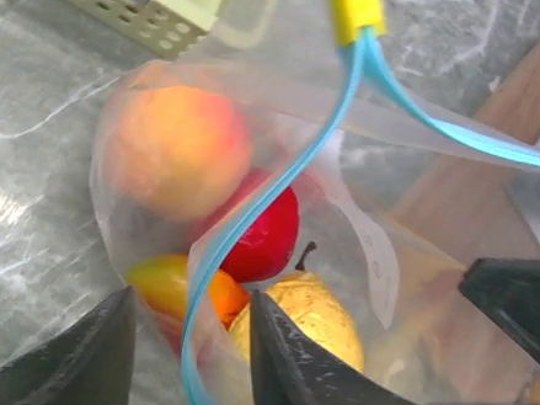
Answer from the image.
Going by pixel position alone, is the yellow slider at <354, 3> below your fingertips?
Nope.

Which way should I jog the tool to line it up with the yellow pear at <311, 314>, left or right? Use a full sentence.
The side of the gripper that the yellow pear at <311, 314> is on is the right.

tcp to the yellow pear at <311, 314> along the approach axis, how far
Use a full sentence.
Only counting the approach direction, the yellow pear at <311, 314> is forward of the fingertip plane by 5.1 cm.

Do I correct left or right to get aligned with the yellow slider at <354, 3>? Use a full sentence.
Relative to my fingers, the yellow slider at <354, 3> is on my right.

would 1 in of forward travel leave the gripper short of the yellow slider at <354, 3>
Yep

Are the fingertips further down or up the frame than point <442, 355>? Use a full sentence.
In the frame, the fingertips appear further up.

